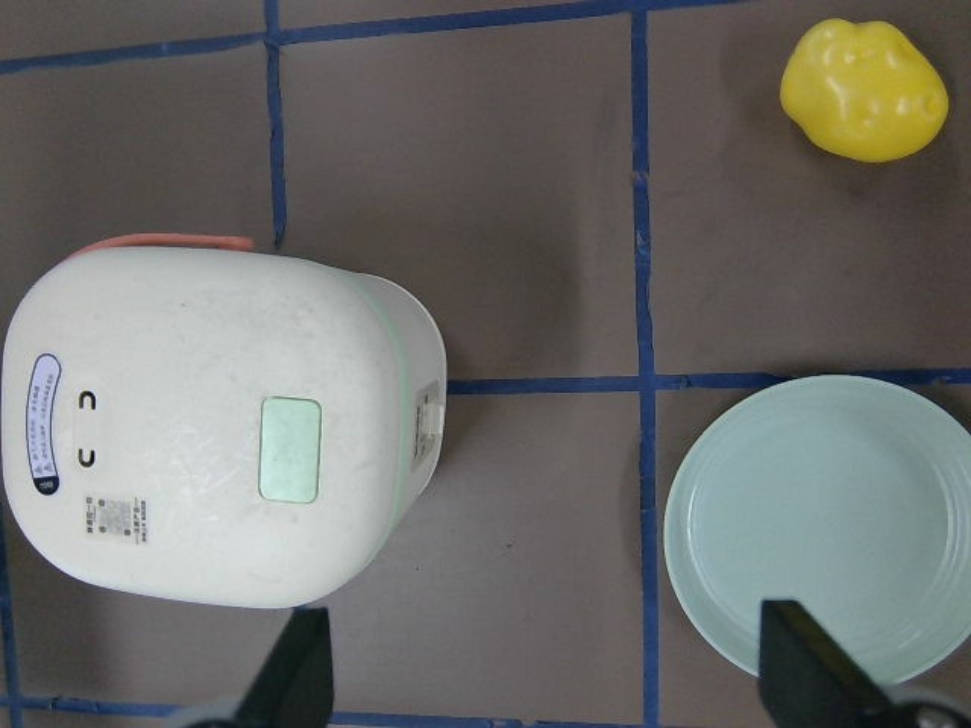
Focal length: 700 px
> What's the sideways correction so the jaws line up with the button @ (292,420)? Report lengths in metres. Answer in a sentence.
Relative to the jaws, the side-to-side position of the button @ (292,420) is 0.097 m to the left.
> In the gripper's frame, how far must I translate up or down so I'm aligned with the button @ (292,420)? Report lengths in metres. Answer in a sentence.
The TCP, moving up or down in gripper coordinates to center on the button @ (292,420), needs to go 0.021 m up.
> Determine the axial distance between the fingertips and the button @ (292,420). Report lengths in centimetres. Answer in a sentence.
The button @ (292,420) lies ahead of the gripper tips, along the gripper axis, by 14.2 cm.
